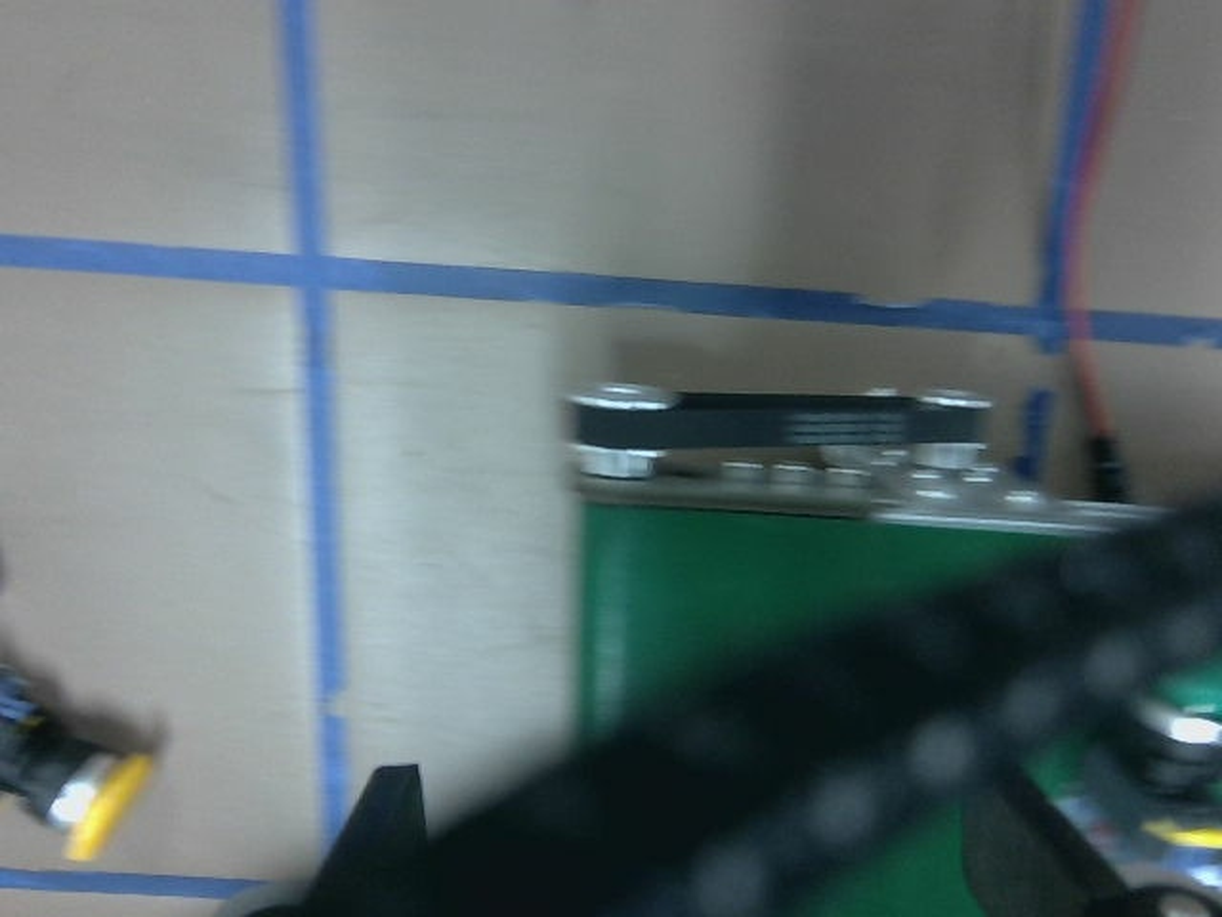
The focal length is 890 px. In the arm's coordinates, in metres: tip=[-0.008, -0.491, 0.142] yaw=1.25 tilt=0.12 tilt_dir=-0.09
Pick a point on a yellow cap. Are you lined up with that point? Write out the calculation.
Yellow cap: pixel (90, 831)
Where the gripper would land: (685, 779)
Error right in the image ≈ -0.197 m
Error up in the image ≈ -0.100 m
Image right, in the arm's axes = (cos(yaw), sin(yaw)) = (cos(1.25), sin(1.25)) = (0.315, 0.949)
Image up, in the arm's axes = (-sin(yaw), cos(yaw)) = (-0.949, 0.315)
Move = error right × image right + error up × image up = -0.197 × (0.315, 0.949) + (-0.100) × (-0.949, 0.315) = (0.033, -0.218) m
Goal = tip + move = (-0.008, -0.491) + (0.033, -0.218) = (0.025, -0.709) m
Distance to move = √(0.033² + (-0.218)²) = 0.220 m
Lined up (within 0.02 m)? 0.220 ≥ 0.02, so no
